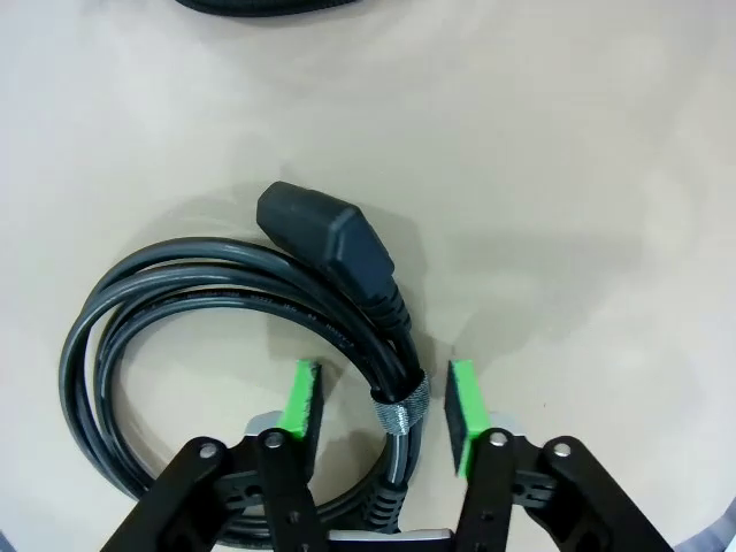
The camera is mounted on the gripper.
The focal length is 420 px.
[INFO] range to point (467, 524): 7.4 cm
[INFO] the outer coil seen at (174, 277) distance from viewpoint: 12.8 cm
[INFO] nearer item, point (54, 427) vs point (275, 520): point (275, 520)
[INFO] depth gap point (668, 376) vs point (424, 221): 2.4 cm
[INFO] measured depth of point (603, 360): 15.8 cm
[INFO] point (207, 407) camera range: 15.6 cm
